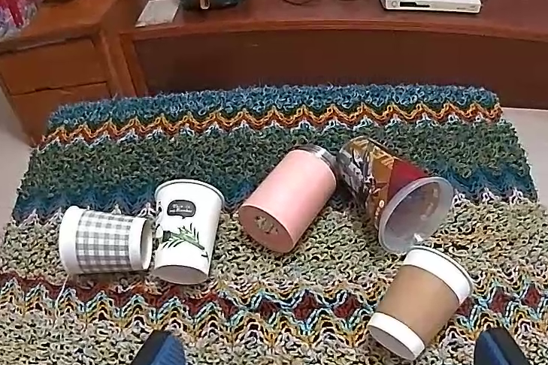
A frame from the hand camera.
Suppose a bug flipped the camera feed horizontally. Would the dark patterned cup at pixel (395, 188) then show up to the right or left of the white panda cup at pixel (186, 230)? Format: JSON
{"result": "left"}

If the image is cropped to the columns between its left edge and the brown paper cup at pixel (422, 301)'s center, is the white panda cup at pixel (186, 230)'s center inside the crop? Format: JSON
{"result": "yes"}

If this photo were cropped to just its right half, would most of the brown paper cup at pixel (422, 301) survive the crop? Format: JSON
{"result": "yes"}

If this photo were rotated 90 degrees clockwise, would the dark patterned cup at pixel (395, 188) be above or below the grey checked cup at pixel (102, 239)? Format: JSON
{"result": "below"}

